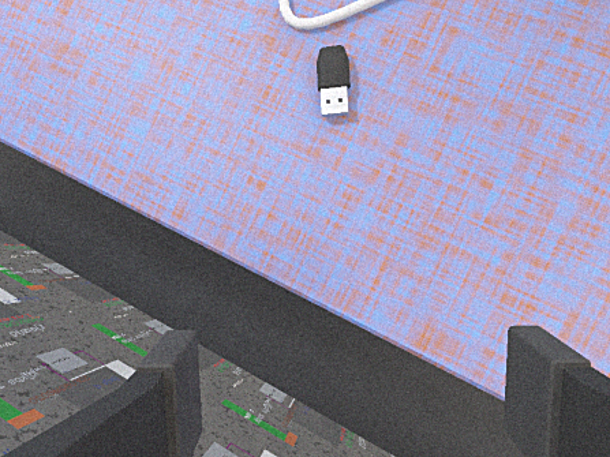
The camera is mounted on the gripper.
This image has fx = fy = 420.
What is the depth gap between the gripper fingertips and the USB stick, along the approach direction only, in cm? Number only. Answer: 10.0
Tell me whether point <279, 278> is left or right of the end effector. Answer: left
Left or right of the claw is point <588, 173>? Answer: right
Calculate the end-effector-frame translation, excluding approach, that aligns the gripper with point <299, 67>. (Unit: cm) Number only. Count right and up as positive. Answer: (-1.4, 9.6)
